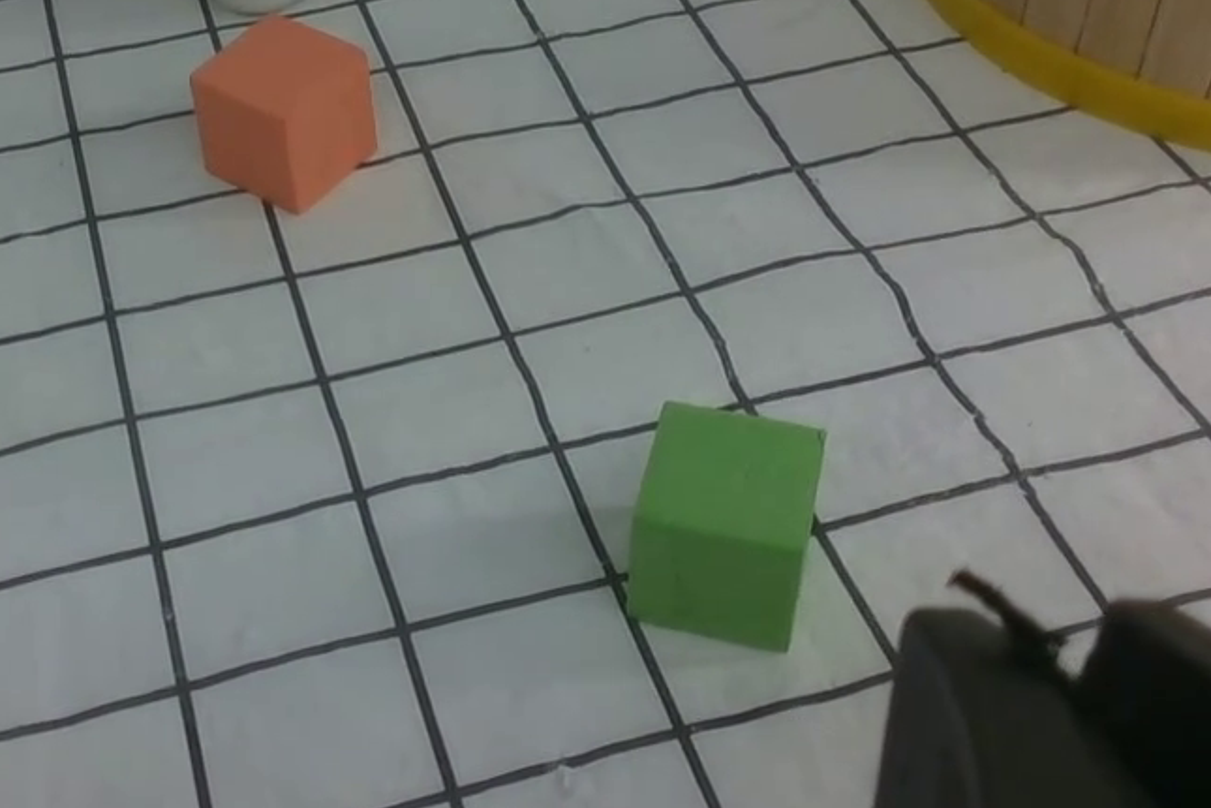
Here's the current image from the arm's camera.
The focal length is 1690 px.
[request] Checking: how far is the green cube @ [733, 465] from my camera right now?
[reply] 34.8 cm
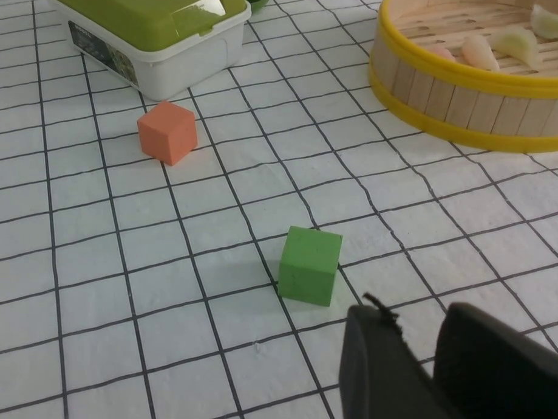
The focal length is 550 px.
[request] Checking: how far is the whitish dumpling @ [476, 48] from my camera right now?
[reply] 48.9 cm
